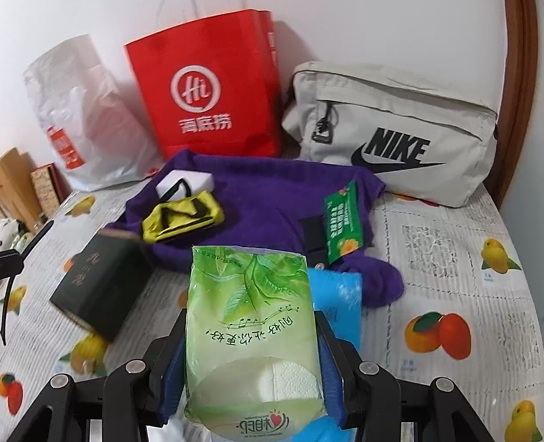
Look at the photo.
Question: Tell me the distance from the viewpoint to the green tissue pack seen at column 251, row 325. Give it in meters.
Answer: 0.091 meters.

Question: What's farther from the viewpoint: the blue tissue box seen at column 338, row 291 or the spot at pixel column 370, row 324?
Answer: The spot at pixel column 370, row 324.

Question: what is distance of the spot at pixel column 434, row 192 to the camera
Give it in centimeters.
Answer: 35.1 centimeters.

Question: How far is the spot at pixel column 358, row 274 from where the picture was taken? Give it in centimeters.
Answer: 22.1 centimeters.

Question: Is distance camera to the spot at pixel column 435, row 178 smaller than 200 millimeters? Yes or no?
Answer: No.

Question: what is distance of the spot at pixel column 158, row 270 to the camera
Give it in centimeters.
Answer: 31.5 centimeters.

